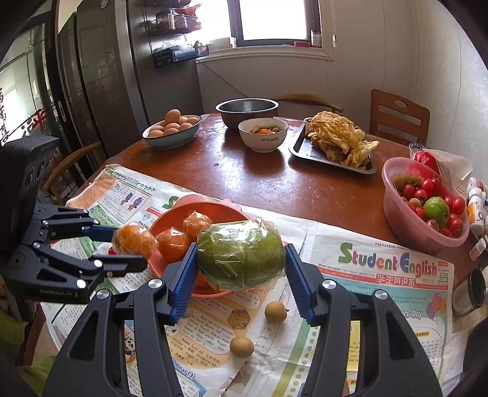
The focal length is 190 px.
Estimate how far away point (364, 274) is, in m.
0.187
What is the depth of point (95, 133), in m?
0.913
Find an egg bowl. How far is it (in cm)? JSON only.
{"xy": [177, 140], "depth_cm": 46.0}
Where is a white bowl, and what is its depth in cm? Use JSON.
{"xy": [260, 142], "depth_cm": 38.4}
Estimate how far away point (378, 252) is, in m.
0.197
